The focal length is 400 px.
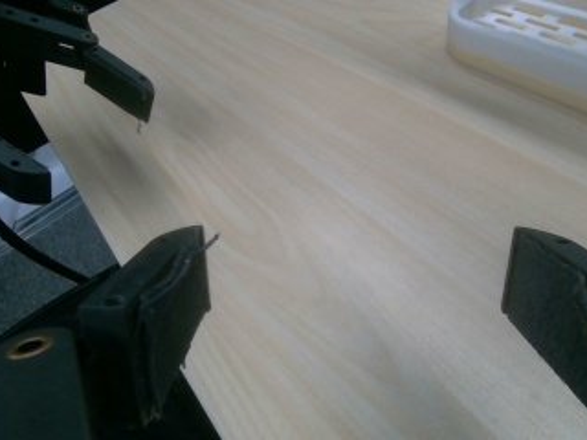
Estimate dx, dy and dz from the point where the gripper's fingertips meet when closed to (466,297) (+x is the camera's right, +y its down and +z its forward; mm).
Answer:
(56, 26, 49)

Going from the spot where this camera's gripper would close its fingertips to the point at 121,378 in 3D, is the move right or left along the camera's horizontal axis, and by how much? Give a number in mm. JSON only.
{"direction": "left", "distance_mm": 43}

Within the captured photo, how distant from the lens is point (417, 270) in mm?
174

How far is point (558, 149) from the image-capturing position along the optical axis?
19.4cm

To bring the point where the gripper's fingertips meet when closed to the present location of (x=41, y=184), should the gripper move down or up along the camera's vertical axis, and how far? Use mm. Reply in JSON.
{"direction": "up", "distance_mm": 21}

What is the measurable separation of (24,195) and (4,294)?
3.855ft

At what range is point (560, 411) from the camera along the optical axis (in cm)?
13.0

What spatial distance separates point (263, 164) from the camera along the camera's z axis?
23.8cm

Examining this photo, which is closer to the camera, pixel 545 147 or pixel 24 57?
pixel 545 147

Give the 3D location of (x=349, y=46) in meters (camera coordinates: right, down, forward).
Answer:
(0.042, -0.129, 0.293)

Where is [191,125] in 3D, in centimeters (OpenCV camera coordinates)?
(-6.9, -6.5, 27.9)

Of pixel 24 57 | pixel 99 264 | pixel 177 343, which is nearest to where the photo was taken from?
pixel 177 343

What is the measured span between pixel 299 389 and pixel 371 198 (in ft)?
0.323

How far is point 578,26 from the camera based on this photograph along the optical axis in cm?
23.1

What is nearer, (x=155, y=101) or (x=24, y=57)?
(x=24, y=57)

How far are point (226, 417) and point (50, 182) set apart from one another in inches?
4.81

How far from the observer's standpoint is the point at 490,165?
198 mm

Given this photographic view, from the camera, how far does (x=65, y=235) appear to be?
121.2 centimetres

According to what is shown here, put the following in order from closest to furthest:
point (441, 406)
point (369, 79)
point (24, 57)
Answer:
point (441, 406) → point (24, 57) → point (369, 79)

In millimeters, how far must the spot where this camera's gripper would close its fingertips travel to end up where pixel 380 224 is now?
86

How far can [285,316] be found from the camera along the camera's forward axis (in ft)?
0.581

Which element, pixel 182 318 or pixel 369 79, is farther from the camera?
pixel 369 79

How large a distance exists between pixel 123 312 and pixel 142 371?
11 mm

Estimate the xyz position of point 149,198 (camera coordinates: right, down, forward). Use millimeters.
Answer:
(-86, -13, 244)

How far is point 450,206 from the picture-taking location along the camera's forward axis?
18.9 cm

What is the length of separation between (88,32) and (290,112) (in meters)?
0.121

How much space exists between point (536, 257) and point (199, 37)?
0.348 m
